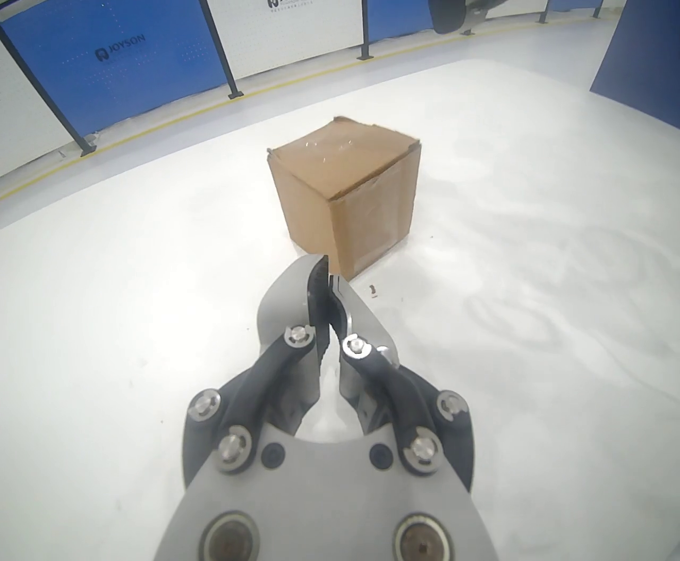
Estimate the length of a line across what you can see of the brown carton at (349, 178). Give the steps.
Actual size ~ 10.7 cm
Edge pixels: (324, 126), (386, 252)
Size in pixels = sqrt((386 - 324)**2 + (252 - 126)**2) = 140 px
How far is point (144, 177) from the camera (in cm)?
36.4
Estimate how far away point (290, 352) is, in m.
0.084
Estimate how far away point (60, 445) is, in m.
0.156
